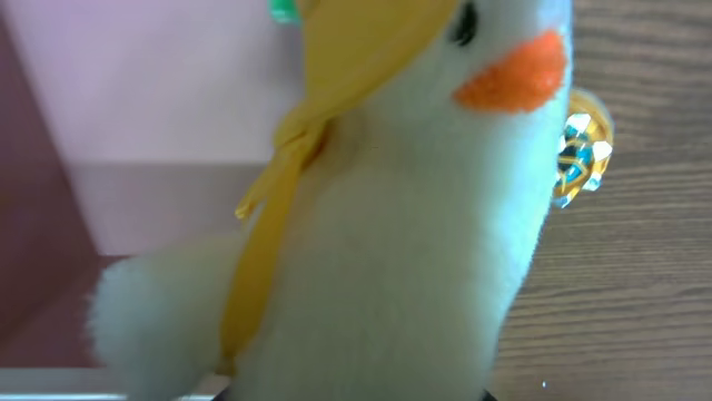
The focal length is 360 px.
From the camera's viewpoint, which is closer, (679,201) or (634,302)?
(679,201)

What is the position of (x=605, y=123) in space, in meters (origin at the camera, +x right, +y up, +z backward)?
(0.105, 0.031, -0.148)

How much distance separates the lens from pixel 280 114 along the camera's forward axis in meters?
0.18

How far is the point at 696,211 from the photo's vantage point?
0.20 metres

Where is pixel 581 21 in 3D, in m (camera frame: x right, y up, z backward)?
(0.104, 0.080, -0.162)

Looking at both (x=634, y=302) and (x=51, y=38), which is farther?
(x=634, y=302)

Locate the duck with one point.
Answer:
(402, 245)

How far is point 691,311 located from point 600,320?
5.8cm

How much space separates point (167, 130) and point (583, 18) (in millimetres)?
206

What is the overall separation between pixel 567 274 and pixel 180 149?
239 mm

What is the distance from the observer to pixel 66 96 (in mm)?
177

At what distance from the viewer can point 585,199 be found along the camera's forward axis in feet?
0.66

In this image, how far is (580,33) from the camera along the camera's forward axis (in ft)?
0.54

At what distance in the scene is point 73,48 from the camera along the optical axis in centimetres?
16.8

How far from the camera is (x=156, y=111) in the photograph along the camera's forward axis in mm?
181

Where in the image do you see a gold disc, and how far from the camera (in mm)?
(584, 156), 151 mm

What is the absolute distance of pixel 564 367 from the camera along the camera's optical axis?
0.26 metres

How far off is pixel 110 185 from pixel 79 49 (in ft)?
0.23

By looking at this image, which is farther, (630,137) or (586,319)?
(586,319)

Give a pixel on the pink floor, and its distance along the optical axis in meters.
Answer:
(146, 100), 0.178 meters
